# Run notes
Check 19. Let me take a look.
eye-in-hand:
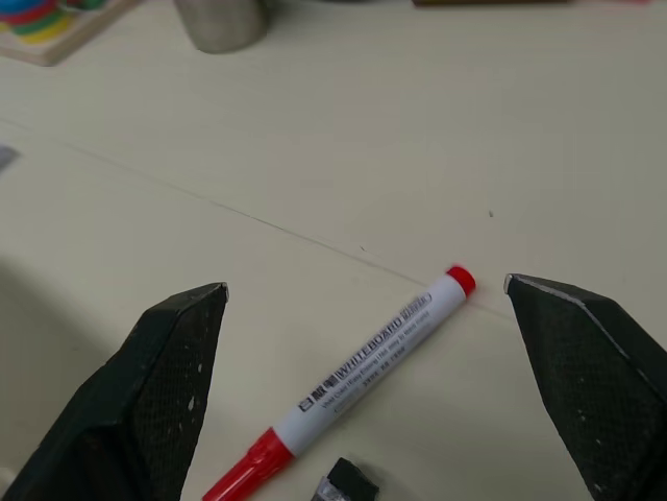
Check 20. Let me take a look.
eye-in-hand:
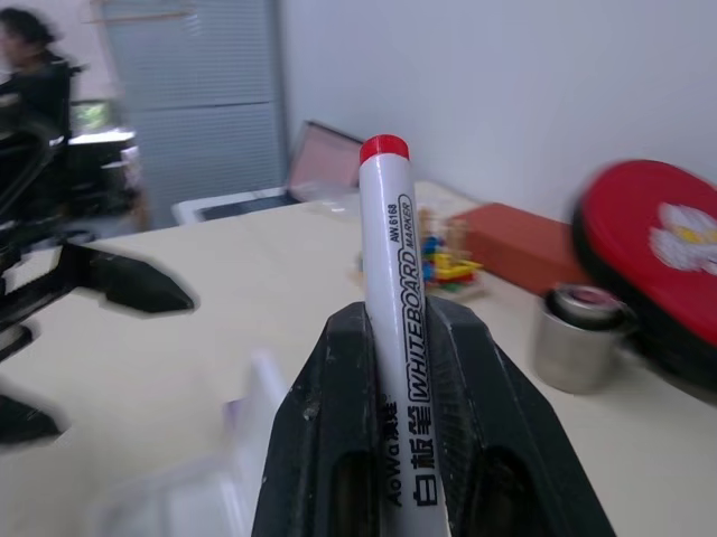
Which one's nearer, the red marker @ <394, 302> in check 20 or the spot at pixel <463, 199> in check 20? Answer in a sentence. Comparing how far the red marker @ <394, 302> in check 20 and the spot at pixel <463, 199> in check 20 are from the camera, the nearer is the red marker @ <394, 302> in check 20.
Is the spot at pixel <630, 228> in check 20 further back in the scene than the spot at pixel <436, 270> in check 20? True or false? false
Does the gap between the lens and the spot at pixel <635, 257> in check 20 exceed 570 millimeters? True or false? false
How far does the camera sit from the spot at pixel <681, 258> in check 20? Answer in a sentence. The camera sees the spot at pixel <681, 258> in check 20 at a depth of 446 millimeters.
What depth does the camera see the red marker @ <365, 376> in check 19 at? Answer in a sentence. The depth of the red marker @ <365, 376> in check 19 is 165 millimeters.
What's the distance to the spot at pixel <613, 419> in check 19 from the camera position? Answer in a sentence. In camera coordinates, the spot at pixel <613, 419> in check 19 has a depth of 65 millimeters.
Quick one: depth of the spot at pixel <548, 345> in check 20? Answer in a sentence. By my estimate, the spot at pixel <548, 345> in check 20 is 428 millimeters from the camera.
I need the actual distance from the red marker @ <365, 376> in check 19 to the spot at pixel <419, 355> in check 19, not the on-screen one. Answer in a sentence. distance from the red marker @ <365, 376> in check 19 to the spot at pixel <419, 355> in check 19 is roughly 28 millimeters
